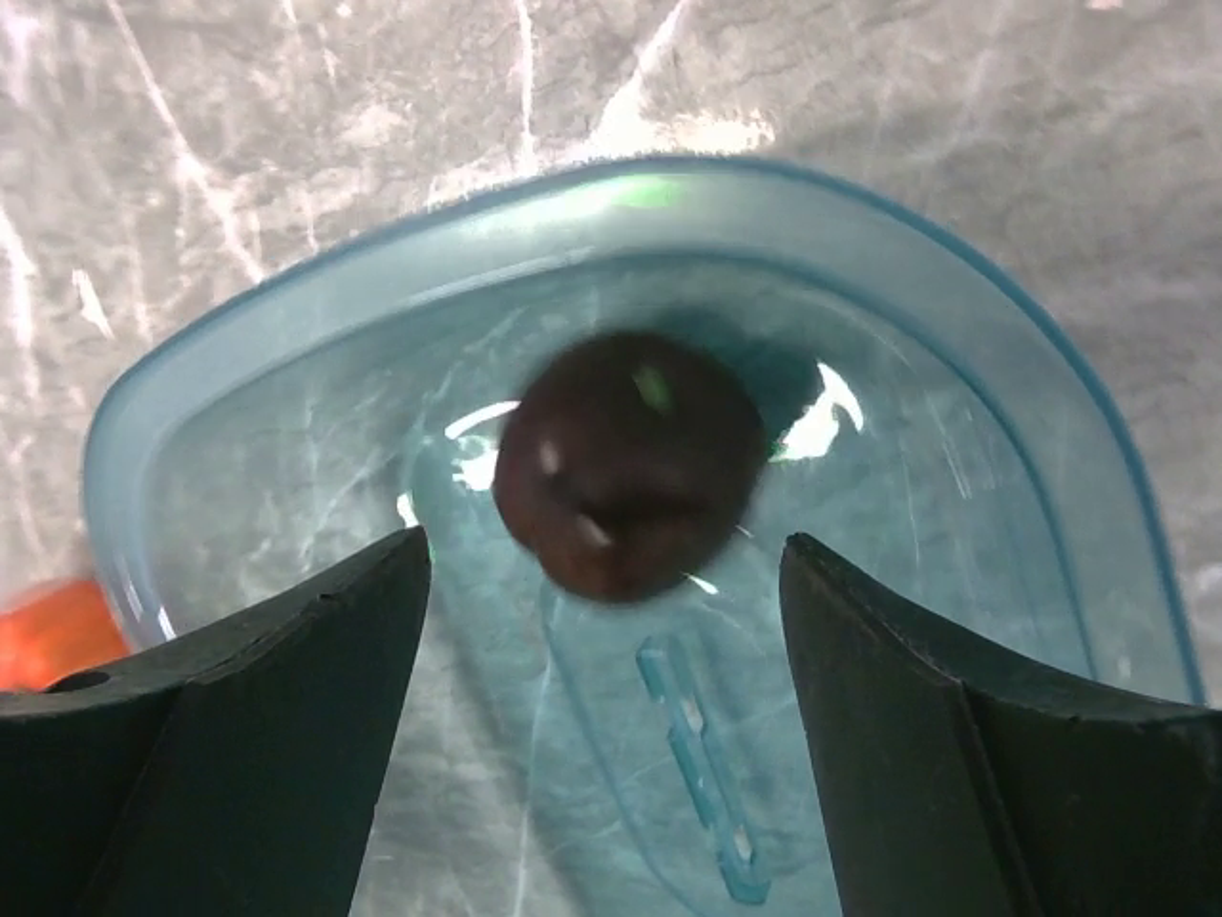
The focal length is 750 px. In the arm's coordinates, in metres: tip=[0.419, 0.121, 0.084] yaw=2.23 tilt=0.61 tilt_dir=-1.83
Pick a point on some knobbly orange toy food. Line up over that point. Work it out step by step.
Knobbly orange toy food: at (58, 629)
Going straight down, the gripper lands at: (645, 498)
Gap right in the picture ≈ -0.283 m
Gap up in the picture ≈ -0.122 m
Picture right, in the arm's axes = (cos(yaw), sin(yaw)) = (cos(2.23), sin(2.23)) = (-0.612, 0.790)
Picture up, in the arm's axes = (-sin(yaw), cos(yaw)) = (-0.790, -0.612)
Move = gap right * picture right + gap up * picture up = -0.283 * (-0.612, 0.790) + (-0.122) * (-0.790, -0.612) = (0.270, -0.149) m
Goal = tip + move = (0.419, 0.121) + (0.270, -0.149) = (0.689, -0.028) m
Distance to move = sqrt(0.270^2 + (-0.149)^2) = 0.308 m
Already lined up (within 0.02 m)? 0.308 >= 0.02, so no
